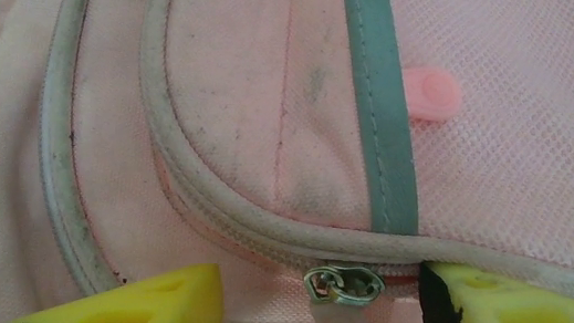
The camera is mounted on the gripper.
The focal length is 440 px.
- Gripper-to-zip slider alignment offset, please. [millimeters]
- right 4 mm, down 0 mm
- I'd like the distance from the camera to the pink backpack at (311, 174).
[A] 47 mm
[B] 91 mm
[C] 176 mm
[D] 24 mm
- B
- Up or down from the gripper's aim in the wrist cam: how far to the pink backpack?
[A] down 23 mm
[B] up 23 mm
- B
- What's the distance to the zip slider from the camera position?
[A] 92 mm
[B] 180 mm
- A
